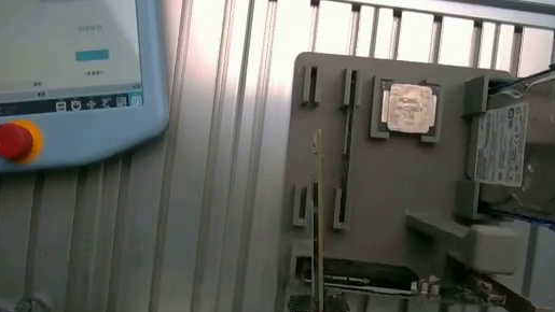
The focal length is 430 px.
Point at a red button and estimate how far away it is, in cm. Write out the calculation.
Position in the image: (11, 139)
Opposite edges: (8, 159), (15, 124)
Apparent span = √((15 - 8)² + (159 - 124)²) = 36 px
Real span ≈ 2.8 cm
Distance from the camera = focal length · real span / apparent span = 430 · 2.8 / 36 = 33.4 cm
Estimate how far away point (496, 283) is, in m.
0.33
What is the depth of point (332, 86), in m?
0.39
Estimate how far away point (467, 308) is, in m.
0.41
